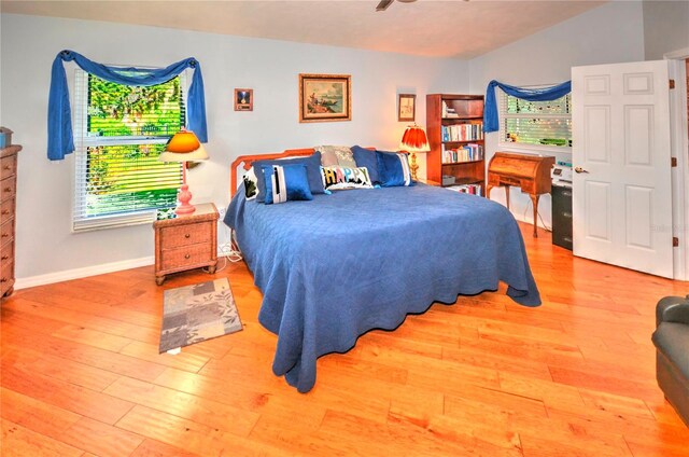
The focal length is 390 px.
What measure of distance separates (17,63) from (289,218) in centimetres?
262

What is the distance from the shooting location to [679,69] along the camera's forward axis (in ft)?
10.8

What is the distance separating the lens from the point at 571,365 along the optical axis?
217 cm

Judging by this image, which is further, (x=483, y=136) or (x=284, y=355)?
(x=483, y=136)

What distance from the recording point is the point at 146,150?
12.4 ft

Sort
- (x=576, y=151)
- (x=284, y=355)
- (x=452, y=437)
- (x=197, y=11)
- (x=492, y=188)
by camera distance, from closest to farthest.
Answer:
(x=452, y=437)
(x=284, y=355)
(x=197, y=11)
(x=576, y=151)
(x=492, y=188)

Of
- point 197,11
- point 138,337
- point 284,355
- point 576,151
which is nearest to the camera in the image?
point 284,355

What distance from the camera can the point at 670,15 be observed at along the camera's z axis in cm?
340

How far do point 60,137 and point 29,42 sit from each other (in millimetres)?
782

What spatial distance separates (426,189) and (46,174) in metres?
3.44

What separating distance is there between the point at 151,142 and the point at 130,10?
114 centimetres

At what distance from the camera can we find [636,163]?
355cm

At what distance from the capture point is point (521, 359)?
88.7 inches

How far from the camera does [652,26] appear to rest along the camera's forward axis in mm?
3639

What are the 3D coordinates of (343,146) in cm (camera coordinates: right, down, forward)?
(-1, -100, 468)

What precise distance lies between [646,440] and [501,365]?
688 millimetres

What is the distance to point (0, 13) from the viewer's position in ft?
10.00

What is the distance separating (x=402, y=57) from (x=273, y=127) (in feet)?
6.77

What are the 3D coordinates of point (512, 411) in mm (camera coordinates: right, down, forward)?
(803, 870, 1836)

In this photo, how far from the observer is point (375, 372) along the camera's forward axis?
7.11 ft

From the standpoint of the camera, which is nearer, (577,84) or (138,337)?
(138,337)

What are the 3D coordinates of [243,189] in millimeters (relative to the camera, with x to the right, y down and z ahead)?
(-981, -383, 3752)

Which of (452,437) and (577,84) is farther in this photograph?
(577,84)
